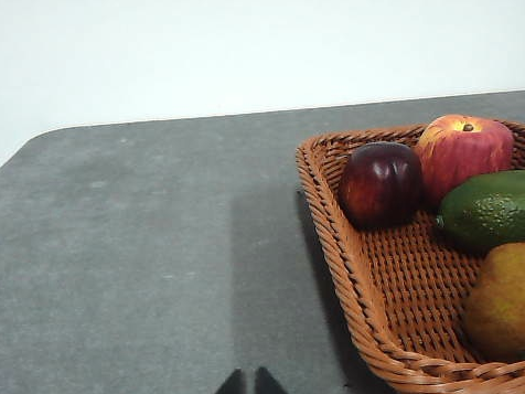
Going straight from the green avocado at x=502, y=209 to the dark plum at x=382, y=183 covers 3.1in.
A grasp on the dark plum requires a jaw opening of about 2.4in.
